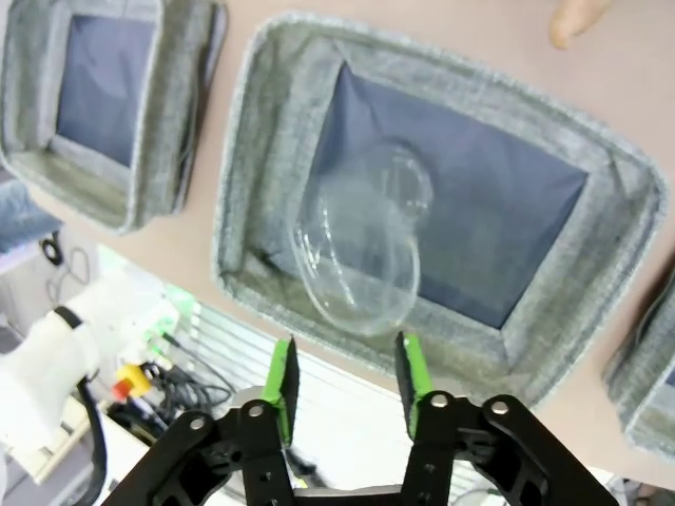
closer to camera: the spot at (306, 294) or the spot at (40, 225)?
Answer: the spot at (306, 294)
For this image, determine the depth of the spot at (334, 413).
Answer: 0.632 meters
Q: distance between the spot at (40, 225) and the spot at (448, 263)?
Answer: 1.683 meters
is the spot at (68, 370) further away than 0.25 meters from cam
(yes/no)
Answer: yes
